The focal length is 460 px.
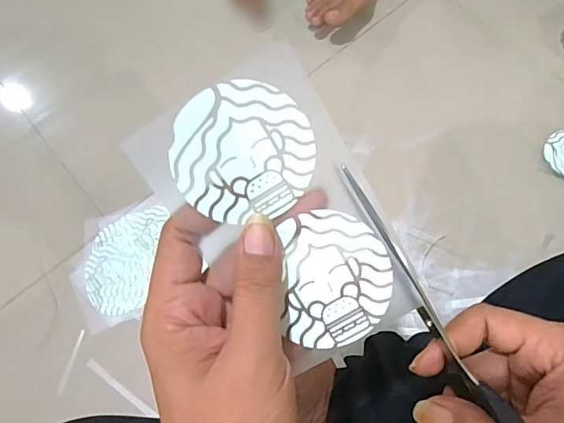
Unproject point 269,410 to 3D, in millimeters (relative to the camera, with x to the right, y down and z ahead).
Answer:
(-5, 84, 195)

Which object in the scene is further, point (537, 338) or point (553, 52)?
point (553, 52)

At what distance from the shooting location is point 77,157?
0.626 m

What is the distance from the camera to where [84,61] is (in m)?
0.700

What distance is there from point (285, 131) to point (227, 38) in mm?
537

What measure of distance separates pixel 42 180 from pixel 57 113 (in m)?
0.106

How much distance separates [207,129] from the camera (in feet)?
0.709

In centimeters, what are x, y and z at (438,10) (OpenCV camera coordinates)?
(23.4, -30.1, 68.3)

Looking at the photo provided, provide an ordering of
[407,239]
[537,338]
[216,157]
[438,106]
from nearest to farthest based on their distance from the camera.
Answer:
[216,157]
[537,338]
[407,239]
[438,106]

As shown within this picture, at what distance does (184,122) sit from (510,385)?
231 mm

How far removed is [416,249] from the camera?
560 mm

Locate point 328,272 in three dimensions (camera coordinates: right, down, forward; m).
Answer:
(0.023, 0.031, 0.230)

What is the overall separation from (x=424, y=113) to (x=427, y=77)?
2.37 inches

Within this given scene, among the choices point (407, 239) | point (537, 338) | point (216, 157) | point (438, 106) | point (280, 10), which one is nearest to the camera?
point (216, 157)

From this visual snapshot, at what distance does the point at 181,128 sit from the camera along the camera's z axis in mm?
215

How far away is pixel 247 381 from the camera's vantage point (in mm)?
193

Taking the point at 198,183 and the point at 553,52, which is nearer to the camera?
the point at 198,183

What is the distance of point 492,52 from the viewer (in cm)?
64.1

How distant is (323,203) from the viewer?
23.4 centimetres

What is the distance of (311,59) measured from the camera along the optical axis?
2.169ft

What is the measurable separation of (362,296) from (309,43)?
0.535 metres

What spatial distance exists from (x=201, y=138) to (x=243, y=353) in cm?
9.9
